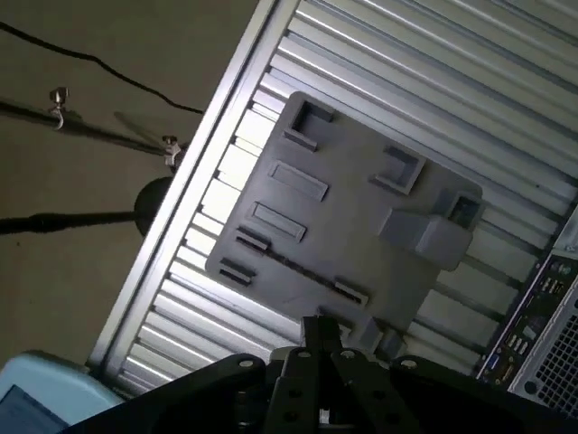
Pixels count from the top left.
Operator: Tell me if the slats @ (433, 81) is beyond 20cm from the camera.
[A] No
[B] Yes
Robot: B
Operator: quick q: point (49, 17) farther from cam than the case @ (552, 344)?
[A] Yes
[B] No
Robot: A
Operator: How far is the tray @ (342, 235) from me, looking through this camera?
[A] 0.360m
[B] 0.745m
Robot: A
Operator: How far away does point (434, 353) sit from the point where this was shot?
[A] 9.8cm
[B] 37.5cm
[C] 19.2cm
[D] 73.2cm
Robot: B
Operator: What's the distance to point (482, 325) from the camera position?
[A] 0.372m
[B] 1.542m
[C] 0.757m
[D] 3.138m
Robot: A
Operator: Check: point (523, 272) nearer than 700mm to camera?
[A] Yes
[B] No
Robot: A
